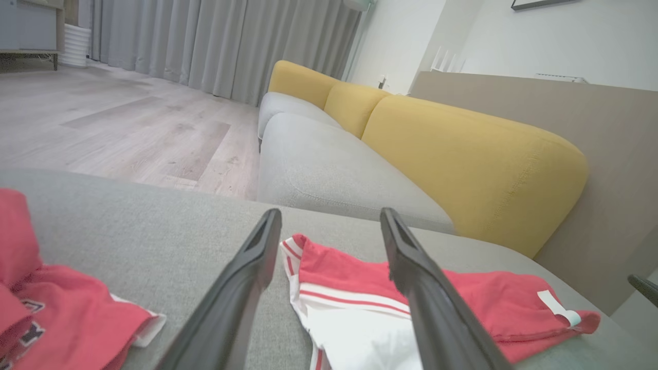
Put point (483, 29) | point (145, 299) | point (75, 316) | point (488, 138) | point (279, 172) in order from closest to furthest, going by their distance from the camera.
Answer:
point (75, 316) < point (145, 299) < point (279, 172) < point (488, 138) < point (483, 29)

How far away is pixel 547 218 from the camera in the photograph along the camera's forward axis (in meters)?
0.74

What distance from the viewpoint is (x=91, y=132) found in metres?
1.19

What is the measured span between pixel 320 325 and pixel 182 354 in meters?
0.17

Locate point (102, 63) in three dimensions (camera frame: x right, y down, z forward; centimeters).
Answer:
(-251.4, -147.2, 264.2)

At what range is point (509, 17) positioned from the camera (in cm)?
138.2

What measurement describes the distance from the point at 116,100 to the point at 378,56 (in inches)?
87.62

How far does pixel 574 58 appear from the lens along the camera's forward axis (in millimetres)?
1021

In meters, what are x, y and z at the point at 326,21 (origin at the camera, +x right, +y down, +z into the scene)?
(-0.032, -2.198, 3.092)

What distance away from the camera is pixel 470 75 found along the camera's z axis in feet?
4.34

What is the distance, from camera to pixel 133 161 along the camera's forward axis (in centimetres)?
108.4

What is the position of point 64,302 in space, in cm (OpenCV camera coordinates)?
(-16.7, 6.7, 14.9)

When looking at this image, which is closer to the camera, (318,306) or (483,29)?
(318,306)

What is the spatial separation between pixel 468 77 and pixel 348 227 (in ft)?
4.43

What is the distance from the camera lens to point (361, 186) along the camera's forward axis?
2.245 feet

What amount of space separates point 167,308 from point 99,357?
5.6 cm

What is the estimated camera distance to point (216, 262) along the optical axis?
0.24m

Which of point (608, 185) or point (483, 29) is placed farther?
point (483, 29)

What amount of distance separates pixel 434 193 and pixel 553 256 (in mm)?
424

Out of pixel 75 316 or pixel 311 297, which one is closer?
pixel 75 316

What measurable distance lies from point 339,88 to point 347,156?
1.71 meters

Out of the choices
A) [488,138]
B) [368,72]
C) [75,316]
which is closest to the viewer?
[75,316]

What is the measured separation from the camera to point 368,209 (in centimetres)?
63.3
